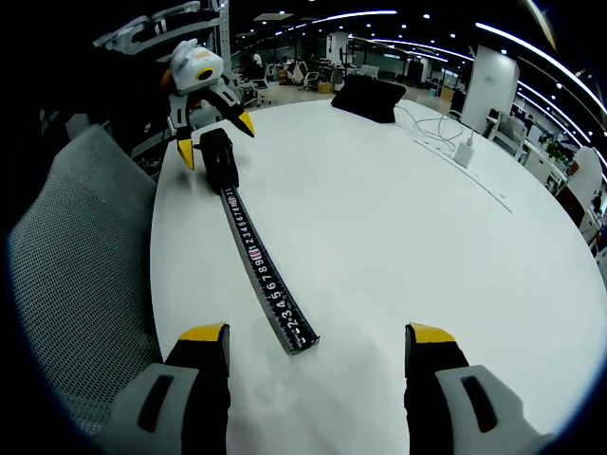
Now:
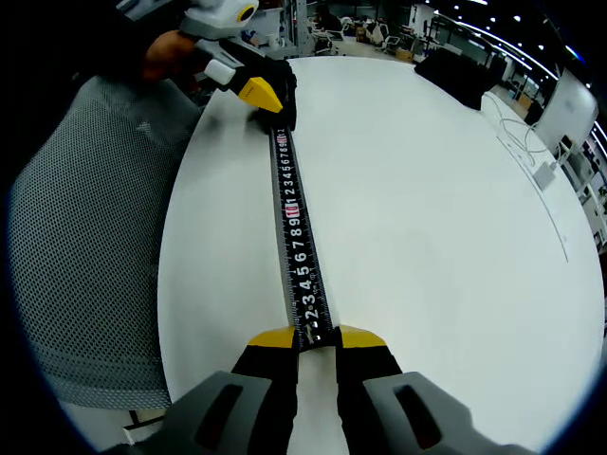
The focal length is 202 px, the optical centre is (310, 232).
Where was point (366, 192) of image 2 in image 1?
[306, 223]
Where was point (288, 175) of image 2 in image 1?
[245, 229]
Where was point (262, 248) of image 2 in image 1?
[237, 285]
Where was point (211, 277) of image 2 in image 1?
[203, 317]
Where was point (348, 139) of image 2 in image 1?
[283, 185]
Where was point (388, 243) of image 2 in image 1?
[332, 255]
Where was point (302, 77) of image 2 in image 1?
[235, 136]
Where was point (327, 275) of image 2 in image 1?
[296, 293]
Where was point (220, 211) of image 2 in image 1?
[196, 265]
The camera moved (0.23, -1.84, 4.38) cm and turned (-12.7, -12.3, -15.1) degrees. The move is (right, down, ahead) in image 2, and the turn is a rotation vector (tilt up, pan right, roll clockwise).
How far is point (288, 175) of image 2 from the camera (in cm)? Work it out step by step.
Same point in image 1: (245, 229)
Lens distortion: small
With the camera's turn undone = (245, 229) rotated by (12.7, 12.3, 15.1) degrees = (297, 173)
Shift in x = 297 - 288 = 9 px, too small to triangulate
Depth by eye ≈ 18.0 cm
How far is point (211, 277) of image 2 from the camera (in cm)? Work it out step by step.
Same point in image 1: (203, 317)
Lens distortion: too large to triangulate
Depth by eye ≈ 14.4 cm
